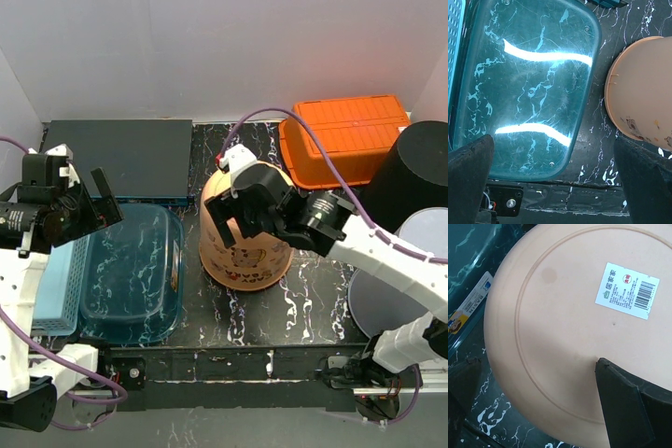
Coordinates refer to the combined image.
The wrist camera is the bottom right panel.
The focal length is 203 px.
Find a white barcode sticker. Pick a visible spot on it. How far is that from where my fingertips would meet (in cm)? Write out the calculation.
Where the fingertips would meet: pixel (536, 362), depth ≈ 14.9 cm
White barcode sticker: pixel (627, 290), depth ≈ 15.4 cm
Forward = object depth - fingertip depth = 15.4 - 14.9 = 0.5 cm
Right of the fingertips ≈ 6.9 cm
Down from the fingertips ≈ -5.4 cm
Distance = sqrt(forward^2 + right^2 + down^2) = sqrt(0.5^2 + 6.9^2 + (-5.4)^2) = 8.8 cm
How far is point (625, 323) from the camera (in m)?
0.153
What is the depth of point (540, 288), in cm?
15.1
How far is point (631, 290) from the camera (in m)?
0.154
